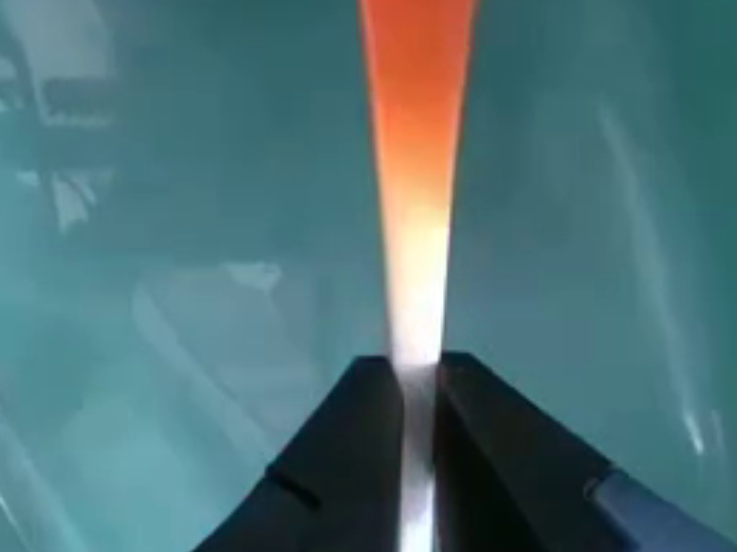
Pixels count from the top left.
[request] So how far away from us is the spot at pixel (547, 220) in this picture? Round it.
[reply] 15 cm
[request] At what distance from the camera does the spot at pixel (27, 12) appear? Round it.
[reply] 12 cm
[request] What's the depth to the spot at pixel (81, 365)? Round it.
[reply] 14 cm
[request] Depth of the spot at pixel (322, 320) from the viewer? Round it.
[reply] 15 cm
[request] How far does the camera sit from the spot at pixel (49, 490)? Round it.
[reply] 15 cm
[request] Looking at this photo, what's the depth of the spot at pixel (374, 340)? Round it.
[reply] 15 cm
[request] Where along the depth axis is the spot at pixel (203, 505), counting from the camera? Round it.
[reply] 15 cm
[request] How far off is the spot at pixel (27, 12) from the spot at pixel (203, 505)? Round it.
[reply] 8 cm
